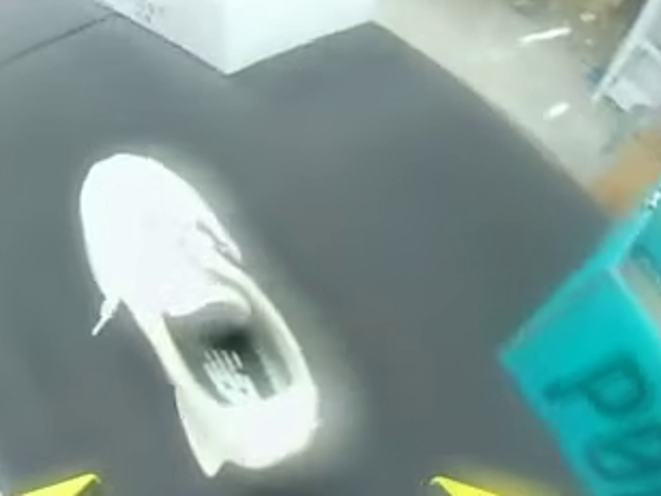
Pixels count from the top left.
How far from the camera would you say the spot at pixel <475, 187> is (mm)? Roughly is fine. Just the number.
494

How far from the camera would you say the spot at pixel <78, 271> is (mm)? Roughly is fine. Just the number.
345

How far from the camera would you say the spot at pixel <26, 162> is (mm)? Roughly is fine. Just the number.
400

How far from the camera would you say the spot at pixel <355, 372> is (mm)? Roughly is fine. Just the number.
347

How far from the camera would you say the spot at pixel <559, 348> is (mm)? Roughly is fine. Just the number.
311

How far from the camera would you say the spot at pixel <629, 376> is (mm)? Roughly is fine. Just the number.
259

